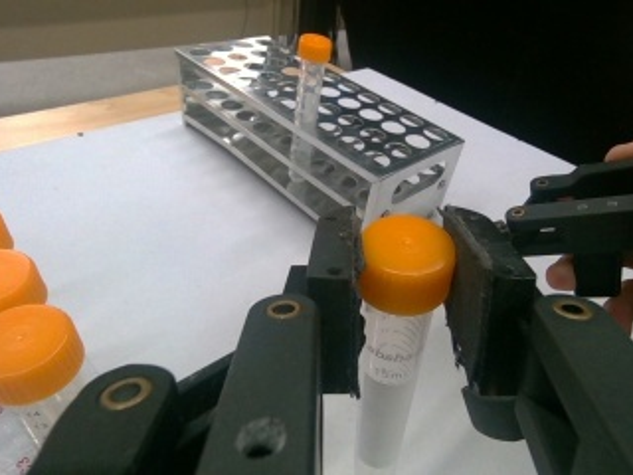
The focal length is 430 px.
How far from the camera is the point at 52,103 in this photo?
6.205ft

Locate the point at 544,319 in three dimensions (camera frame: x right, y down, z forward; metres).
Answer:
(0.036, 0.013, 0.064)

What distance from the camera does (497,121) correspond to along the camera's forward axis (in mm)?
1155

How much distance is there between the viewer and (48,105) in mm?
1876

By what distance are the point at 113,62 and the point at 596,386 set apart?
2.65 metres

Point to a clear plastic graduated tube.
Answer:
[392, 365]

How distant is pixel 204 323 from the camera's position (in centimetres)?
25.9

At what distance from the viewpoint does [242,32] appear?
5.611ft

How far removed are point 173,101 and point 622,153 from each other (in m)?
0.47

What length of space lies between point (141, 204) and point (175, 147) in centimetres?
8.9

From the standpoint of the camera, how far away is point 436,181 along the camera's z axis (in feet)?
1.06

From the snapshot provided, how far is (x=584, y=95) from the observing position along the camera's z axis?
0.95 meters

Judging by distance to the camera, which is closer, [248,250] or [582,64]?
[248,250]

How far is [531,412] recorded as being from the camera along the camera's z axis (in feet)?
0.23

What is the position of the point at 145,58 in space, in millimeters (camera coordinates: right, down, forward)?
(-908, -958, 2380)

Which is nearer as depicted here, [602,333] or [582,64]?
[602,333]

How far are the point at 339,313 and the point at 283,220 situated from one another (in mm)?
265

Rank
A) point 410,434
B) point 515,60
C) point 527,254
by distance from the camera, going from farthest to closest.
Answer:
1. point 515,60
2. point 410,434
3. point 527,254
